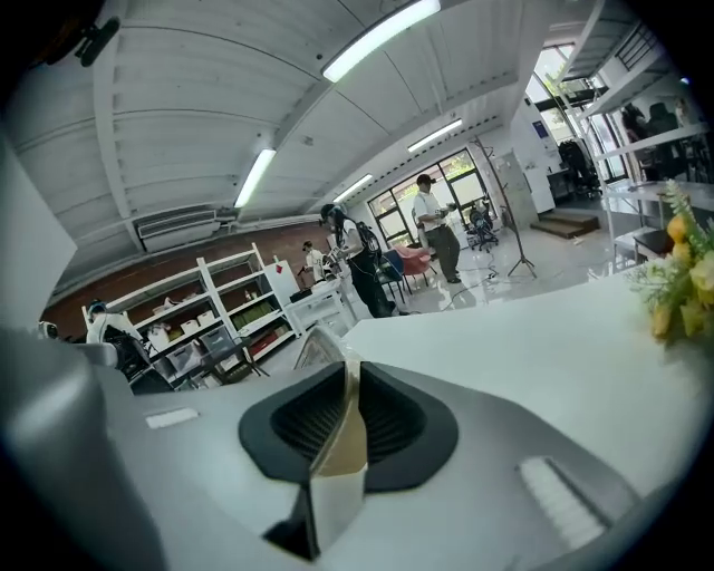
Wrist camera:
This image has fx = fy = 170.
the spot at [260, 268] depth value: 295.0 centimeters
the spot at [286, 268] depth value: 319.7 centimeters
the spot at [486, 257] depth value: 257.1 centimeters
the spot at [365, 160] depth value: 293.0 centimeters
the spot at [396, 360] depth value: 28.0 centimeters
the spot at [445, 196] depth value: 376.2 centimeters
